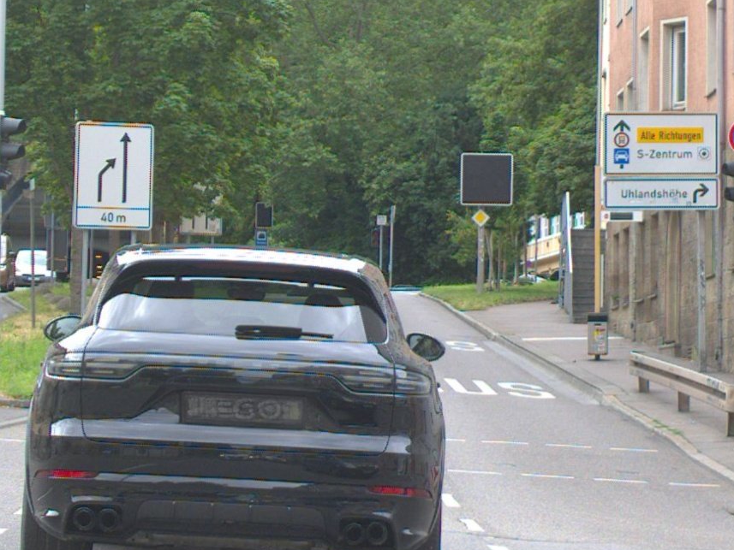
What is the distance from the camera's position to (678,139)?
1809 inches

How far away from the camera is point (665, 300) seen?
57.6m

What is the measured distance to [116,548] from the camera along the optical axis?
42.2 ft

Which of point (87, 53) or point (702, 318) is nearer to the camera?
point (87, 53)

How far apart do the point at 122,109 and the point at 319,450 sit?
3618cm

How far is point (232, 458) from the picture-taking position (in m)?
12.5

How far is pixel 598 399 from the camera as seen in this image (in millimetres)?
41279

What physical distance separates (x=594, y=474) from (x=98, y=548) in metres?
15.8

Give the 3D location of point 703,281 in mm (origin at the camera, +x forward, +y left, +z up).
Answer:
(52800, -6031, -125)

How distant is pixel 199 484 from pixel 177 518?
7.6 inches

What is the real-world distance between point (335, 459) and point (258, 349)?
59 centimetres

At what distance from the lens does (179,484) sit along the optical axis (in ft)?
41.7

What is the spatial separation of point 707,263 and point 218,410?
127 feet

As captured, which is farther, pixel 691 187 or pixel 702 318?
pixel 702 318

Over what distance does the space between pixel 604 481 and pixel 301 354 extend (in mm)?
15171

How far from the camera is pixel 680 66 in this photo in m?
51.0

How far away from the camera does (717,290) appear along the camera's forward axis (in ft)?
163

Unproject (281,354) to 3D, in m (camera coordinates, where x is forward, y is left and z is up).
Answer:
(12.67, 0.37, -0.34)

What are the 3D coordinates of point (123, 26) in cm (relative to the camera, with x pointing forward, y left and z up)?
(5113, 425, 431)

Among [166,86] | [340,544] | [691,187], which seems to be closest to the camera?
[340,544]

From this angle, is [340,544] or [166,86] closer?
[340,544]

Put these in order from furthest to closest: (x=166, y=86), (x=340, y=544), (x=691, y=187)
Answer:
(x=166, y=86), (x=691, y=187), (x=340, y=544)

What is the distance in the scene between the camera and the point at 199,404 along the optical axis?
40.5 feet
